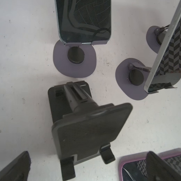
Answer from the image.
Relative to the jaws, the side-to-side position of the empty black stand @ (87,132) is 4 millimeters to the right.
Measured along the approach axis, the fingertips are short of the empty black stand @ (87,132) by 19 millimeters.
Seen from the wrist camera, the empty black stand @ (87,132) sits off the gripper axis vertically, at 7 millimeters up.
